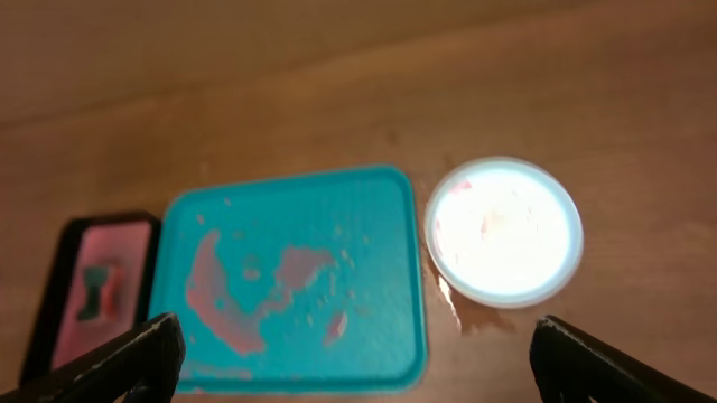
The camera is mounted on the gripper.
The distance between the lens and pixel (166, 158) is 677mm.
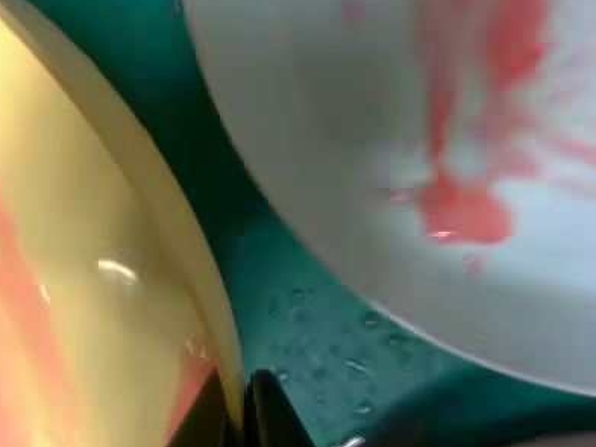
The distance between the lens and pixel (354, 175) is 108mm.
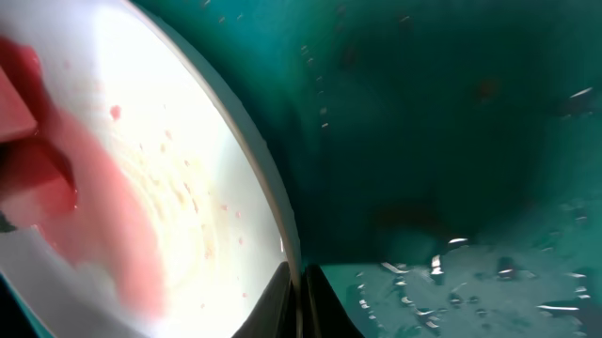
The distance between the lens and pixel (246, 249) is 107mm.
